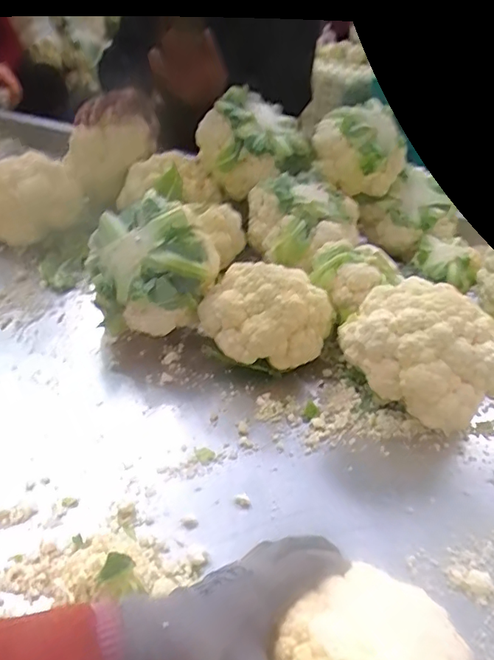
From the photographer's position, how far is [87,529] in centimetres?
47.6

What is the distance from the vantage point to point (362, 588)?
0.351 meters

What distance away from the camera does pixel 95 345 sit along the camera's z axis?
0.702 metres

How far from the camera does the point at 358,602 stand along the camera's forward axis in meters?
0.338

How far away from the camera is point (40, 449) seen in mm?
549

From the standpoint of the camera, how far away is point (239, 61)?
1.261m

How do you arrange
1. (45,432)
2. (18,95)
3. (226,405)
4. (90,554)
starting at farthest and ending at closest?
(18,95) → (226,405) → (45,432) → (90,554)

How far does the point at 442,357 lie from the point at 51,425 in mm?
448

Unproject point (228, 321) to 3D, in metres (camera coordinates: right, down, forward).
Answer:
(-0.023, -0.011, 0.644)

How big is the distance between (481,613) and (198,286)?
1.509 feet

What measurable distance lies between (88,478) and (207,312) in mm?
252

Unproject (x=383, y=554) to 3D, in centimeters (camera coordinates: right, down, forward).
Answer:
(13.0, 21.4, 48.6)

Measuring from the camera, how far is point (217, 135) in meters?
0.889

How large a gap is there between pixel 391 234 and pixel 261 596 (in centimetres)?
74.7

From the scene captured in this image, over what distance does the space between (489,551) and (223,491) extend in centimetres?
26.9

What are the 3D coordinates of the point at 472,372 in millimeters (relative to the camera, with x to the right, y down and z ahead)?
(253, 48, 572)

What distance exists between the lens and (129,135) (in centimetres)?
91.5

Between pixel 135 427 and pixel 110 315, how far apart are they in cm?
16.1

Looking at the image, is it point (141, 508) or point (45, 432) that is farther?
point (45, 432)

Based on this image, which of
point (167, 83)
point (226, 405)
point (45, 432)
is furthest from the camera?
point (167, 83)

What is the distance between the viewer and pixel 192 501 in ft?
1.684

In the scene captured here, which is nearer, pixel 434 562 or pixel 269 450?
pixel 434 562

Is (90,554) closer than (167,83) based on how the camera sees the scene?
Yes
